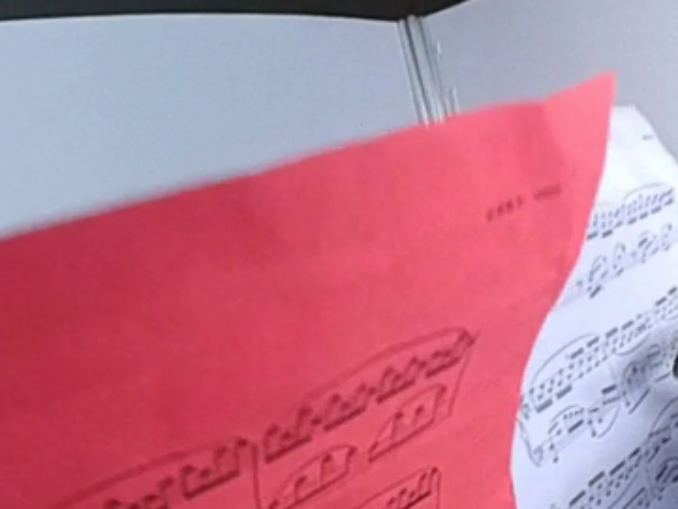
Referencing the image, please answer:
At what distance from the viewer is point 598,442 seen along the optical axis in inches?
8.58

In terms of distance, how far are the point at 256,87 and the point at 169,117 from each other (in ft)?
0.391

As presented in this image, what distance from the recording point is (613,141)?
0.269 m

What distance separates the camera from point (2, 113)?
1.571 feet

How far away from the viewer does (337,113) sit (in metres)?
0.750

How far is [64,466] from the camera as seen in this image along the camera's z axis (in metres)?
0.078

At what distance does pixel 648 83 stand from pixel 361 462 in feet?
2.289

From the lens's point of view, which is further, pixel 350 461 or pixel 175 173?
pixel 175 173

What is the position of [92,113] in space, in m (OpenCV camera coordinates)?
(-0.224, -0.129, 0.538)

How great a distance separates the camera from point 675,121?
2.138 ft

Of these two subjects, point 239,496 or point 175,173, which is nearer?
point 239,496

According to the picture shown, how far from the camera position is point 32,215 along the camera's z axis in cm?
49.1

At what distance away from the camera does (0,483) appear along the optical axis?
72mm

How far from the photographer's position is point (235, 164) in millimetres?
643

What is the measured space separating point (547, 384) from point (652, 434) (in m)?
0.067

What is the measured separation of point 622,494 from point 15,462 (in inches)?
8.61

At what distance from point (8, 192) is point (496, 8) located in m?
0.637

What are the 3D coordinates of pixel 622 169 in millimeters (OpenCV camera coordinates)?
(129, -37, 266)

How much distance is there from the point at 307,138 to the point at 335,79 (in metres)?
0.098

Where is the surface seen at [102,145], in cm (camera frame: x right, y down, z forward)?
(-21.5, -9.9, 54.2)
